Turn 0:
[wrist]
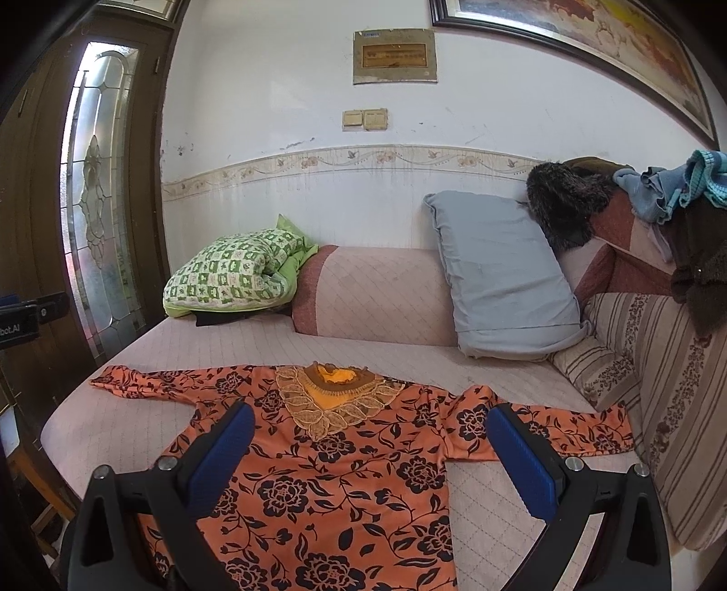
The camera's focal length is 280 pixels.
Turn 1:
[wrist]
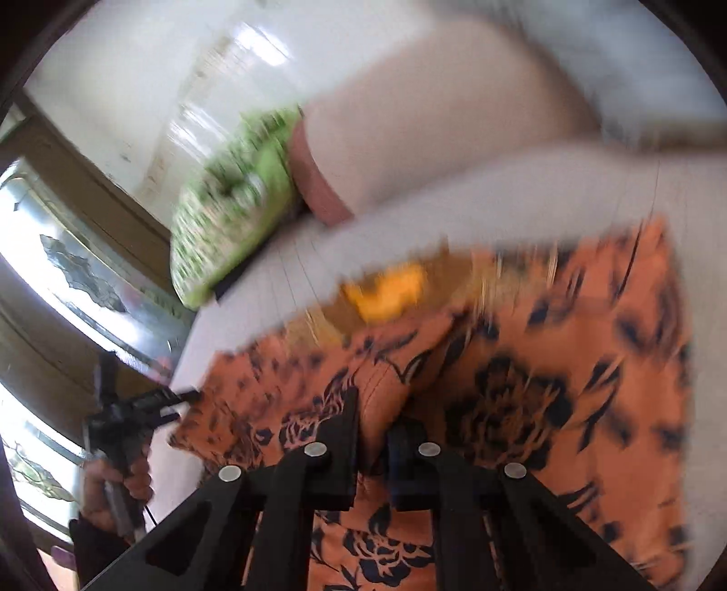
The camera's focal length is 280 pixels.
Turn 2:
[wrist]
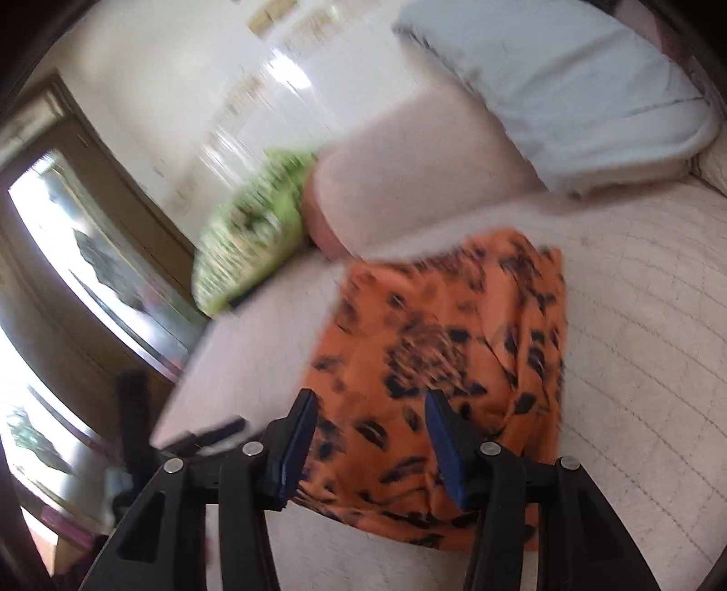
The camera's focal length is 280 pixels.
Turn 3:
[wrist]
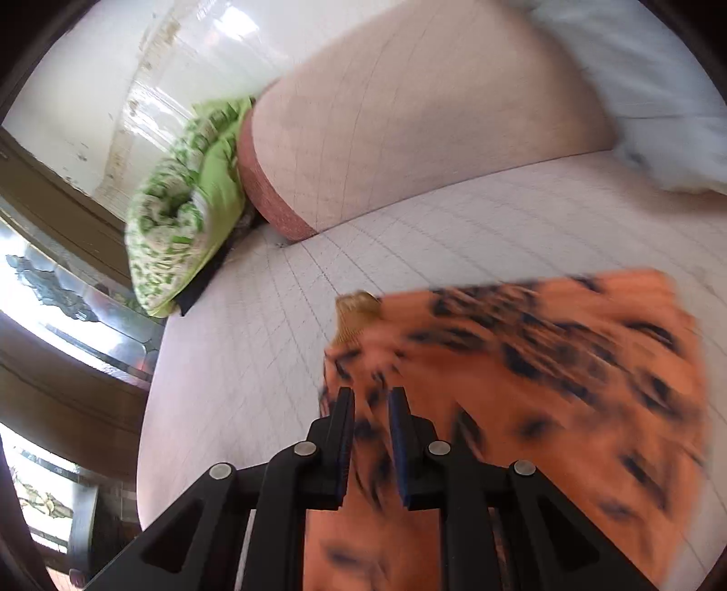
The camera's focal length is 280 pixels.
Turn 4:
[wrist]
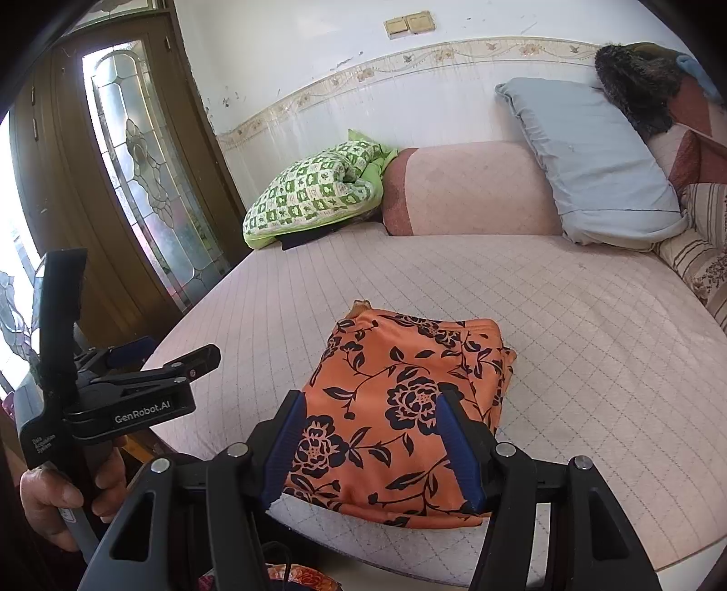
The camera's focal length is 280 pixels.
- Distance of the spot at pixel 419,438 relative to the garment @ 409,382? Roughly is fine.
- 7 centimetres
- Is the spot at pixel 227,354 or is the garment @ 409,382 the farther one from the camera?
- the spot at pixel 227,354
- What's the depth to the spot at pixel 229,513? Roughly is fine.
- 5 centimetres
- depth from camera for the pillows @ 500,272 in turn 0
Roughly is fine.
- 67 centimetres
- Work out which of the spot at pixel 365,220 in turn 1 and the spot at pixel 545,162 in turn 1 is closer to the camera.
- the spot at pixel 545,162 in turn 1
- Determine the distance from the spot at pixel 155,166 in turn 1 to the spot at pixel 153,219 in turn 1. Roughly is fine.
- 25 centimetres
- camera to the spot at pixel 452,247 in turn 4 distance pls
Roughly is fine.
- 64 centimetres
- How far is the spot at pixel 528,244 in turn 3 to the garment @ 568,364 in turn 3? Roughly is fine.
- 13 centimetres
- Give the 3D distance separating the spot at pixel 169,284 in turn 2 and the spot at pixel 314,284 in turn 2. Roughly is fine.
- 98 centimetres
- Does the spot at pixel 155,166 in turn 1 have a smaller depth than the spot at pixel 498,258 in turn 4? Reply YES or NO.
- NO
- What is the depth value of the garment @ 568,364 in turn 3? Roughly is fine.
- 10 centimetres
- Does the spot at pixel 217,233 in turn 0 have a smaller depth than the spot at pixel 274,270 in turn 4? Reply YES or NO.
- NO
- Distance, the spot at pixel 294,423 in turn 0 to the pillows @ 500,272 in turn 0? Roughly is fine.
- 61 centimetres
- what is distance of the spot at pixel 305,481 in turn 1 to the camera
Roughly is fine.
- 7 centimetres
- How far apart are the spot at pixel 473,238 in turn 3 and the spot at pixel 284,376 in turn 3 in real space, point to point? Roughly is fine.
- 24 centimetres
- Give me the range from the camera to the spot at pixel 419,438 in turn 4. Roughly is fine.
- 24 centimetres
